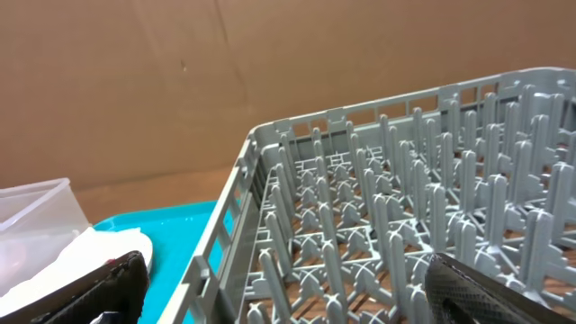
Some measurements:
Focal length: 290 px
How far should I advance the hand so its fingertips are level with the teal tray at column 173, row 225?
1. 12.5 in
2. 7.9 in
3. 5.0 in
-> 1. 12.5 in
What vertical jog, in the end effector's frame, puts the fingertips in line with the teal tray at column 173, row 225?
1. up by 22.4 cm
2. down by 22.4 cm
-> 2. down by 22.4 cm
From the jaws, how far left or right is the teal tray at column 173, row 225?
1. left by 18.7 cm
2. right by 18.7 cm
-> 1. left by 18.7 cm
